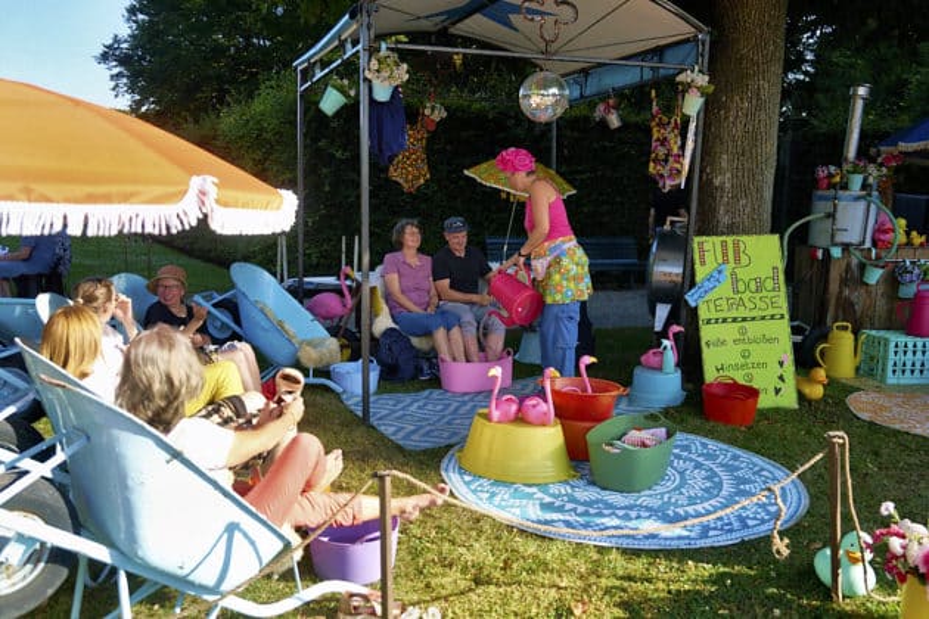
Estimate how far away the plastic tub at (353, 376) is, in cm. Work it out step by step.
Endpoints: (330, 377), (379, 377)
Physical size ≈ 37.7 cm
Size in pixels = 379 − 330 = 49 px
Focal length ≈ 770 px
Depth = focal length × physical size ÷ size in pixels = 770 × 37.7 ÷ 49 = 592.4 cm
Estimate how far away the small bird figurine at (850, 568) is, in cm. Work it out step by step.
Endpoints: (829, 547), (859, 597)
Physical size ≈ 22.7 cm
Size in pixels = √((859 − 829)² + (597 − 547)²) = 58 px
Depth = focal length × physical size ÷ size in pixels = 770 × 22.7 ÷ 58 = 301.4 cm
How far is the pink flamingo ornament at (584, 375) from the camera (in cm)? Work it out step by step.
Endpoints: (553, 385), (592, 391)
Physical size ≈ 23.2 cm
Size in pixels = √((592 − 553)² + (391 − 385)²) = 39 px
Depth = focal length × physical size ÷ size in pixels = 770 × 23.2 ÷ 39 = 458.1 cm
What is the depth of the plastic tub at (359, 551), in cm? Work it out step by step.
Endpoints: (308, 548), (397, 548)
Physical size ≈ 34.6 cm
Size in pixels = 397 − 308 = 89 px
Depth = focal length × physical size ÷ size in pixels = 770 × 34.6 ÷ 89 = 299.3 cm
